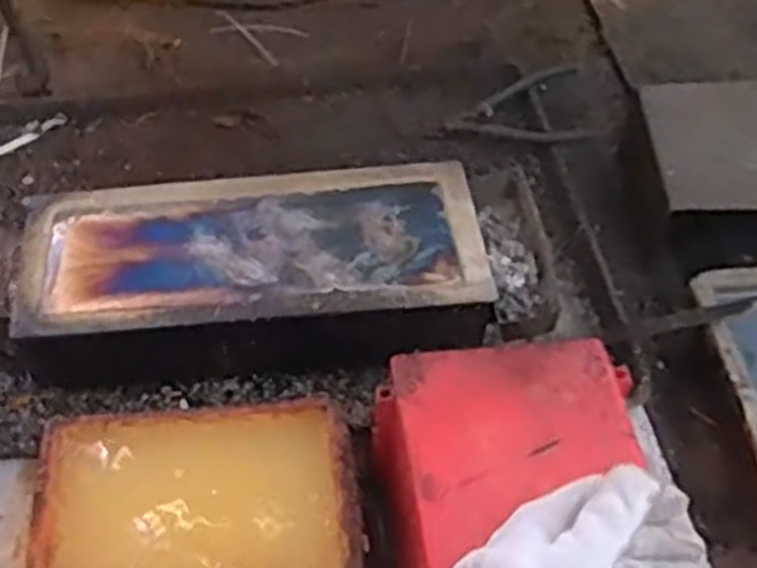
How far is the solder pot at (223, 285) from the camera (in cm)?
71.5
